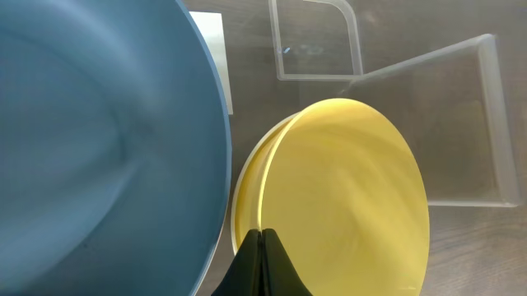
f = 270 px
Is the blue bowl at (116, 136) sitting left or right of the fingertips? left
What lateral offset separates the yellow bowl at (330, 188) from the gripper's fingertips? 4.0 cm right
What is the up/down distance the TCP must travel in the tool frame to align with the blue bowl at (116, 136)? 1.7 cm up
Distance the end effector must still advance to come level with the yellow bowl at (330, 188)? 6.2 cm
